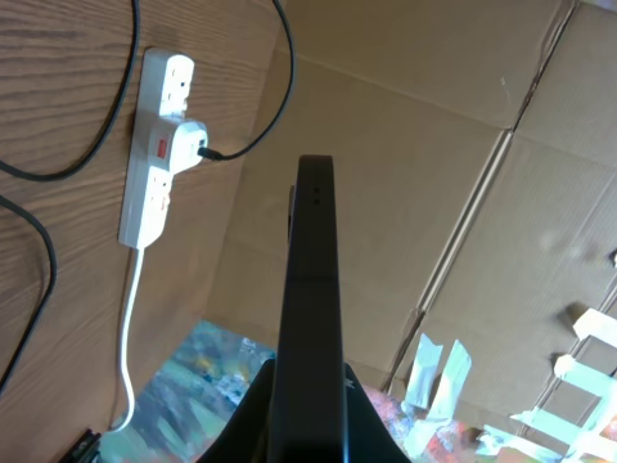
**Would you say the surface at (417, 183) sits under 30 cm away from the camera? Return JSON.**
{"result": false}

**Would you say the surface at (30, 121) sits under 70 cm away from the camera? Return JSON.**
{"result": true}

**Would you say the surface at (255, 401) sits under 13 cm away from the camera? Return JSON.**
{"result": true}

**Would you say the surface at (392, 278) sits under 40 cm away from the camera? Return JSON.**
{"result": false}

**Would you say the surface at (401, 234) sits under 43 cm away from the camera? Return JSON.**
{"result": false}

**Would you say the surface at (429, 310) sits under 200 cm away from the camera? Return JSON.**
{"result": true}

